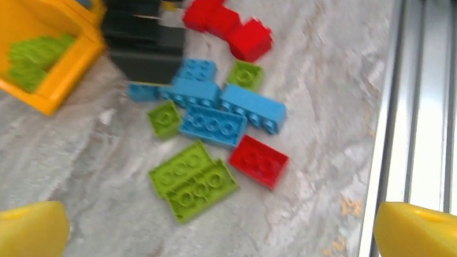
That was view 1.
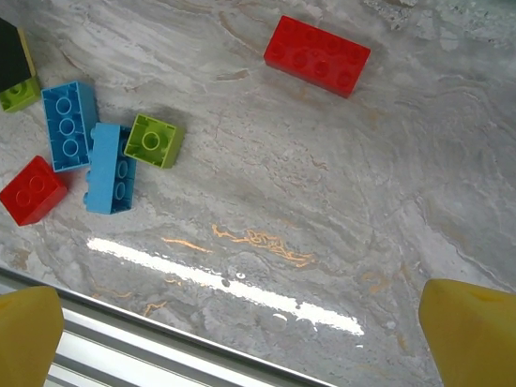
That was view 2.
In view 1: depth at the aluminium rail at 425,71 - 309 millimeters
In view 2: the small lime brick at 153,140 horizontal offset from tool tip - 61 millimeters left
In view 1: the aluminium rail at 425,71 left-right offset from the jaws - 208 millimeters right
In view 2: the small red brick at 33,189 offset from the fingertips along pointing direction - 174 millimeters
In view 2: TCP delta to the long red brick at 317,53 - 53 millimeters right; 34 millimeters up; 180 millimeters forward
